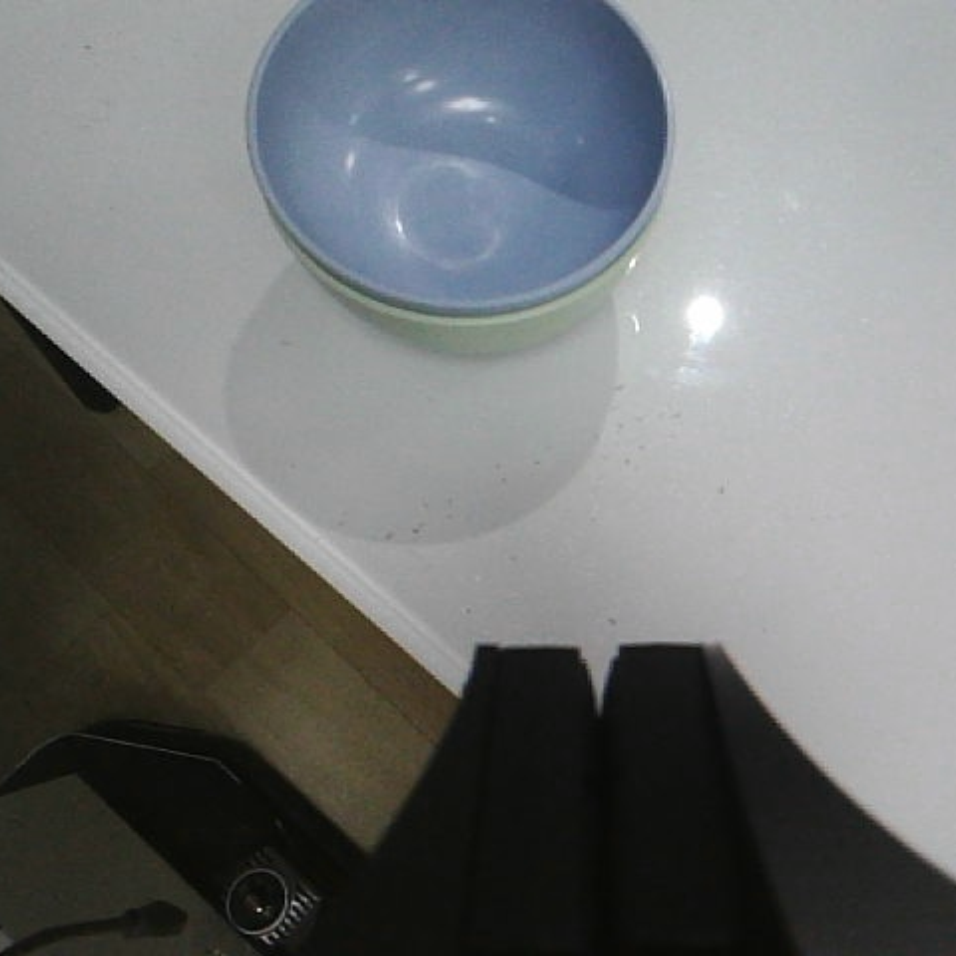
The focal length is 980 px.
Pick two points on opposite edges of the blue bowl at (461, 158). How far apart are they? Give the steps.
Physical size ≈ 13.2 cm
Edge pixels: (251, 158), (670, 158)
Apparent size = 670 − 251 = 419 px
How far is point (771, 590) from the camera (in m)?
0.332
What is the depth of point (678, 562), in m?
0.334
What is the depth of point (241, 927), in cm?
89.4
